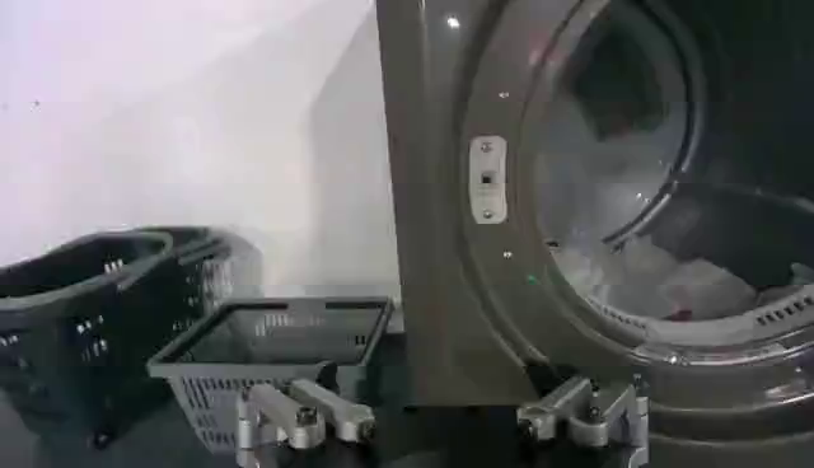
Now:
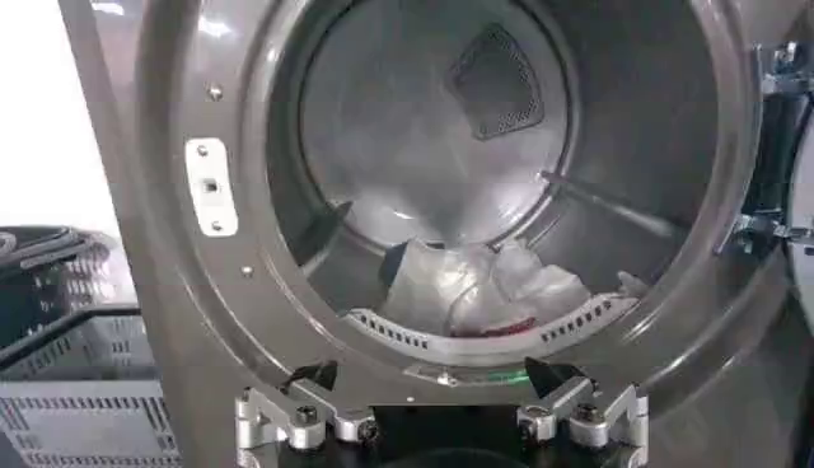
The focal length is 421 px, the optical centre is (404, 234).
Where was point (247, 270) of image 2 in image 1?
[507, 254]
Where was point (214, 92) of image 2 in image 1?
[503, 95]
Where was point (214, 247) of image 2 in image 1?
[482, 233]
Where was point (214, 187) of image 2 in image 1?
[489, 179]
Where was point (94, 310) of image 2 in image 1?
[238, 304]
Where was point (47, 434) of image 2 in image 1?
[219, 413]
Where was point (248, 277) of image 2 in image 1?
[508, 261]
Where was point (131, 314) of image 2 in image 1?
[269, 308]
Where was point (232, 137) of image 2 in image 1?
[513, 134]
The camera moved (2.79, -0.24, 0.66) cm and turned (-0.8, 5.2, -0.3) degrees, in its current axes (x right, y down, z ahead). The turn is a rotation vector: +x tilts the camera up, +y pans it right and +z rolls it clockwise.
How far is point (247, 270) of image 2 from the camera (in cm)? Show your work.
In image 1: (507, 254)
Lens distortion: small
With the camera's turn undone = (507, 254) rotated by (0.8, -5.2, 0.3) degrees = (467, 248)
Disparity in x = 467 - 247 = 220 px
Pixels from centre = 467 - 404 = 63 px
Depth = (focal length · move right - pixels from centre · move ahead) / disparity = (421 · 2.79 - 63 · 0.66) / 220 = (1174.59 - 41.58) / 220 = 1133.01 / 220 = 5.2 cm
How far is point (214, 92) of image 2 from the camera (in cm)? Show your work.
In image 1: (503, 95)
Lens distortion: small
With the camera's turn undone = (503, 95) rotated by (0.8, -5.2, 0.3) degrees = (465, 91)
Disparity in x = 465 - 214 = 251 px
Pixels from centre = 465 - 404 = 61 px
Depth = (focal length · move right - pixels from centre · move ahead) / disparity = (421 · 2.79 - 61 · 0.66) / 251 = (1174.59 - 40.26) / 251 = 1134.33 / 251 = 4.5 cm
